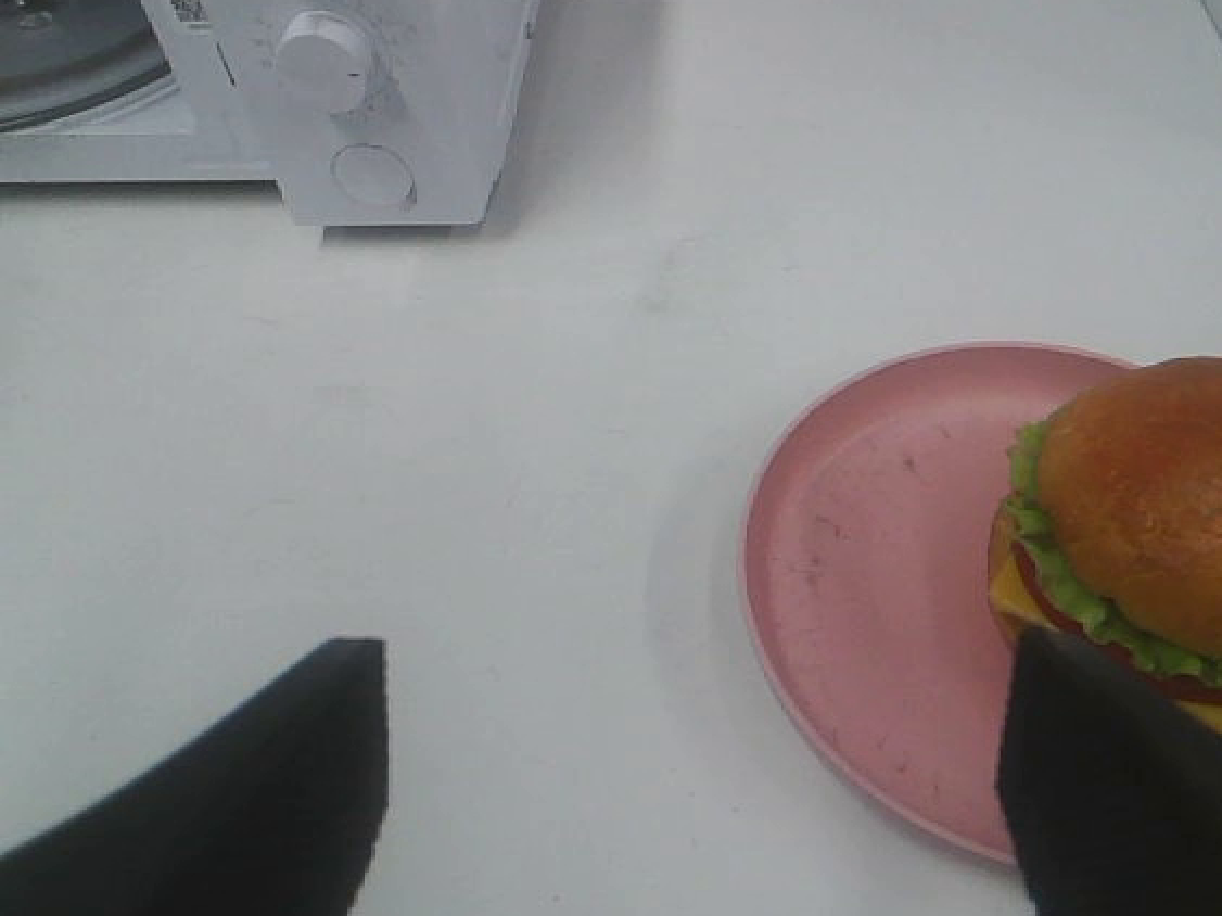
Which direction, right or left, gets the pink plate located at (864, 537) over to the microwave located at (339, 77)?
left
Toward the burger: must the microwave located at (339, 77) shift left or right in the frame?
right
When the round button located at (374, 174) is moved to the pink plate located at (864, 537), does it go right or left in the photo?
right
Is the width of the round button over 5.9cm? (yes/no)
No
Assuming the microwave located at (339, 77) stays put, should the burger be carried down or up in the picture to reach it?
up
